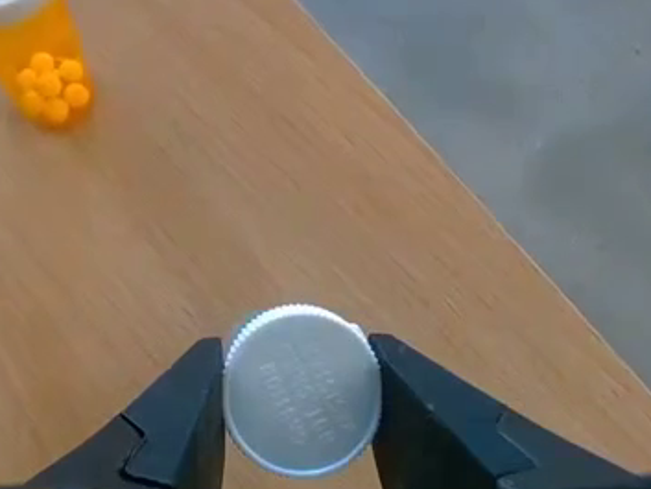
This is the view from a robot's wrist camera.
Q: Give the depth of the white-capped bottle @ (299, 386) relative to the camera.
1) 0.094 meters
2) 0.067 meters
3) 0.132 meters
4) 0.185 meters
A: 1)
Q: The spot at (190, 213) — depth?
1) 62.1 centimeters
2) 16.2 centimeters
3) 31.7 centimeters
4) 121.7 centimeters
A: 2)
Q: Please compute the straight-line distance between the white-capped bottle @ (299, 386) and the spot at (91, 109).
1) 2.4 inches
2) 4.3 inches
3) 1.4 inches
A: 2)
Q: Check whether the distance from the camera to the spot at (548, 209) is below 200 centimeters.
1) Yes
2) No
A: 1)
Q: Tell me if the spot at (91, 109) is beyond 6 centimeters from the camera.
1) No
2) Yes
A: 2)
